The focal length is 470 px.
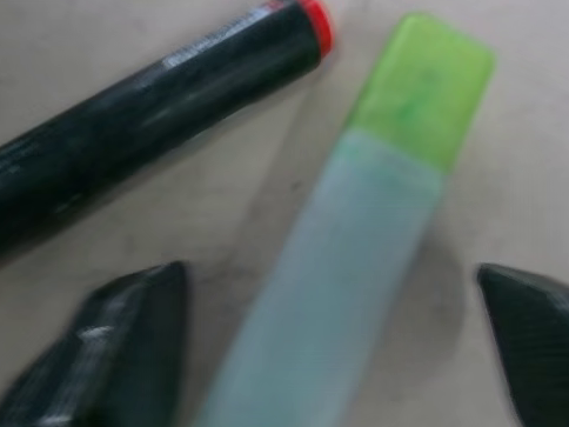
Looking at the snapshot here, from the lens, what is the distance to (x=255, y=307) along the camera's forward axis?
91mm

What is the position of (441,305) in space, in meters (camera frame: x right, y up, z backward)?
(0.035, -0.020, -0.102)

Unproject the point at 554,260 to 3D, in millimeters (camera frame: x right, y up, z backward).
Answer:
(65, -11, -111)

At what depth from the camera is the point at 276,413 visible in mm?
82

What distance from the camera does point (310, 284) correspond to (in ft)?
0.29

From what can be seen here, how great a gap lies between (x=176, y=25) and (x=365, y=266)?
0.236ft

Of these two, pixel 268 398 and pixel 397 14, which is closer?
pixel 268 398

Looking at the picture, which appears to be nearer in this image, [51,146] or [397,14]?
[51,146]

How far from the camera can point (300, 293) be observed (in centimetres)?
8.9

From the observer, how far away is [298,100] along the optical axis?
11.2 cm

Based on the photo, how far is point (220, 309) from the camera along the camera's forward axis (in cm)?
9.7

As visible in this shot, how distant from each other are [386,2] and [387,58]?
2.6 cm

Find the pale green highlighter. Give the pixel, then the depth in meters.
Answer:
(342, 292), 0.090 meters

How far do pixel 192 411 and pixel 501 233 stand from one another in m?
0.08

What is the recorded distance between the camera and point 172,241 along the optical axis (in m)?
0.10

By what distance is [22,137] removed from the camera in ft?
0.30

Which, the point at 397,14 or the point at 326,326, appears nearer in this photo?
the point at 326,326

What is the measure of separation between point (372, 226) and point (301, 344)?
0.089 ft
